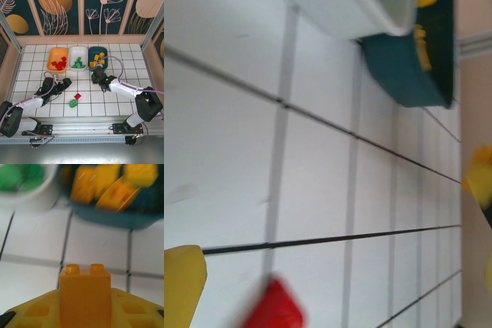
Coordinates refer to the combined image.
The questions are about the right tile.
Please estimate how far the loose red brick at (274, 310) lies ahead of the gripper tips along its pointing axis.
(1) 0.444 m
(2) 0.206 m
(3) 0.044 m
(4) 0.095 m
3
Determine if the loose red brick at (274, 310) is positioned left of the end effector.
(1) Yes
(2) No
1
